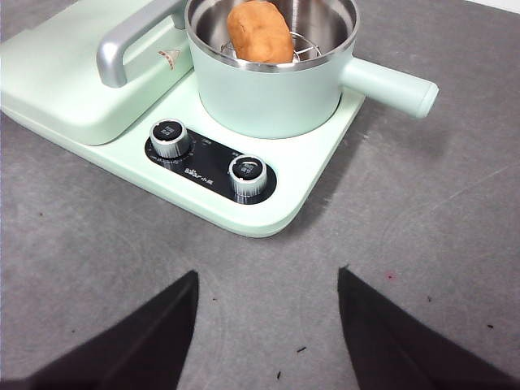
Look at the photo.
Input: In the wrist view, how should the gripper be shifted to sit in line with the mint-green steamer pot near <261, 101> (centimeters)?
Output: 0.5 to the left, 3.2 up
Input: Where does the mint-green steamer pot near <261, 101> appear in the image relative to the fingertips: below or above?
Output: above
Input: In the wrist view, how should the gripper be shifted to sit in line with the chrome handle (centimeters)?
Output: 13.7 to the left, 7.8 up
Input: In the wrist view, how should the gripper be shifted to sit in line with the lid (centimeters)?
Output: 20.2 to the left, 4.0 up
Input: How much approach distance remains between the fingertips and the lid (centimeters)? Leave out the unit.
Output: 25.7
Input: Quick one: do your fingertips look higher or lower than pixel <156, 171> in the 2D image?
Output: lower
